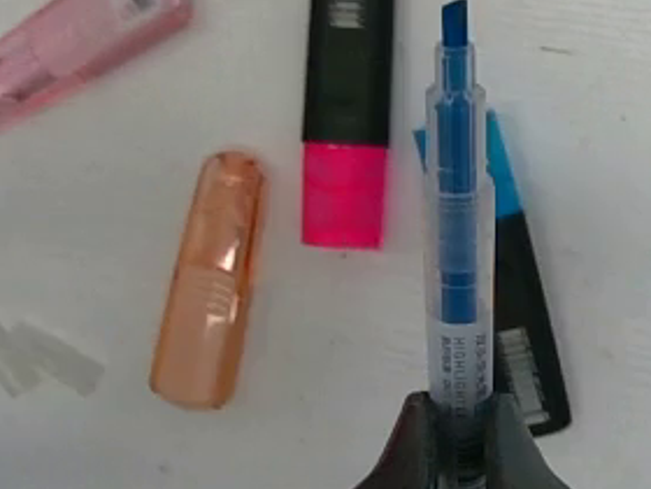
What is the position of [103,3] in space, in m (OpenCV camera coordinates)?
(-0.066, -0.073, 0.293)

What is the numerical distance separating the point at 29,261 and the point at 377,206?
12.4 centimetres

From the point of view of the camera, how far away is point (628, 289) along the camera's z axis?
285 mm

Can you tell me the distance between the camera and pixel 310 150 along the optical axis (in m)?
0.286

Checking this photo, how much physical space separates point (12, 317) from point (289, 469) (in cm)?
10.8

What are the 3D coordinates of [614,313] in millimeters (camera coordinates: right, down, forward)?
(94, 22, 287)

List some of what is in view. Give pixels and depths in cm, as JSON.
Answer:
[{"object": "blue-capped highlighter", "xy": [524, 341], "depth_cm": 28.1}, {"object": "blue pen", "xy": [454, 224], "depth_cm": 12.2}]

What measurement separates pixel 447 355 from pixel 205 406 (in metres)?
0.191

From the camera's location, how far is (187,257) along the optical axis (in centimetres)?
30.5

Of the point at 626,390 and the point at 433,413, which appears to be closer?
the point at 433,413

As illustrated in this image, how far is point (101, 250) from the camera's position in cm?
32.2

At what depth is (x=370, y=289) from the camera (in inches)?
11.95

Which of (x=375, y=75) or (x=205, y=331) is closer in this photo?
(x=375, y=75)

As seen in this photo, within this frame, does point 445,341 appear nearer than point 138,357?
Yes

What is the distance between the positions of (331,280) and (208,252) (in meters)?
0.040

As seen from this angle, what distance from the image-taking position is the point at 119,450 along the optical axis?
13.09 inches

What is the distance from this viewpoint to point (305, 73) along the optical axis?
11.26 inches

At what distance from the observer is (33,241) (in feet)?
1.072
